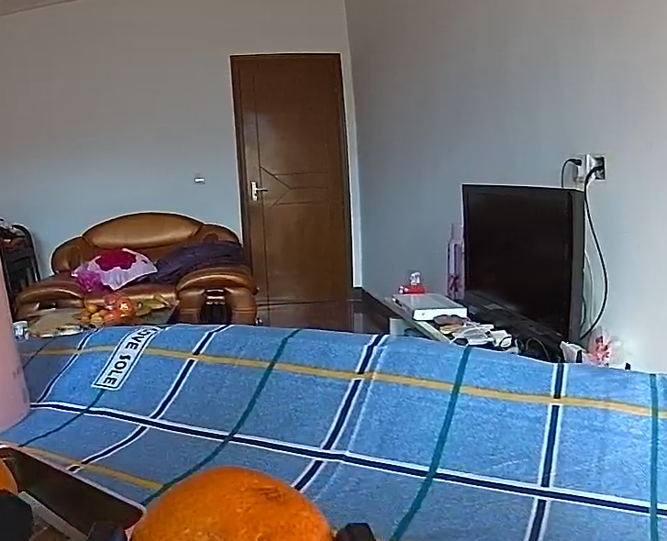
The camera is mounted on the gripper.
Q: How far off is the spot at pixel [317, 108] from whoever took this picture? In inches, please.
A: Roughly 178 inches.
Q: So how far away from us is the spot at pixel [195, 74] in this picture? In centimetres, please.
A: Roughly 422 centimetres.
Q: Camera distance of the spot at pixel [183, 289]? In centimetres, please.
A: Roughly 332 centimetres.
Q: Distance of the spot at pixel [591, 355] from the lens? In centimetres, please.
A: Roughly 144 centimetres.
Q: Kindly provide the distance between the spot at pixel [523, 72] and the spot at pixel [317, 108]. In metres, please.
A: Roughly 2.71 metres.
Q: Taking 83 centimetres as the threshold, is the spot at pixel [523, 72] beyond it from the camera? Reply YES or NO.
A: YES.
